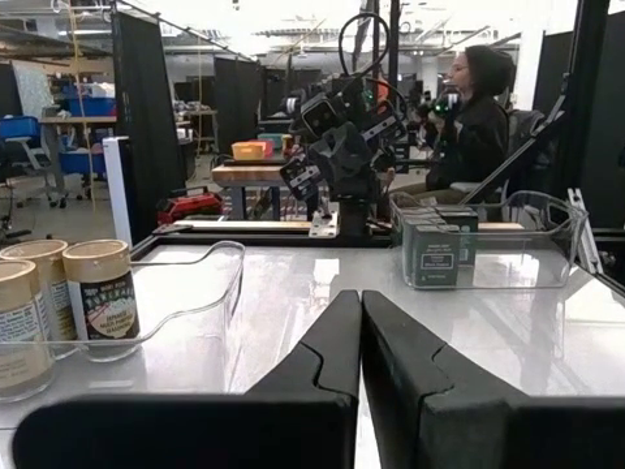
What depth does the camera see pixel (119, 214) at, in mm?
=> Estimated at 3082 mm.
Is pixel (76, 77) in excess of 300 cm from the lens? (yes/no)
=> yes
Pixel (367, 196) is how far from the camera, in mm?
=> It's 750 mm away.
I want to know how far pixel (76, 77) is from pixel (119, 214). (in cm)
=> Roughly 242.1 cm.
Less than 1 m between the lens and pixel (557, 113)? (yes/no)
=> yes
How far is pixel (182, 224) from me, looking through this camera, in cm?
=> Pixel (182, 224) sits about 89.0 cm away.
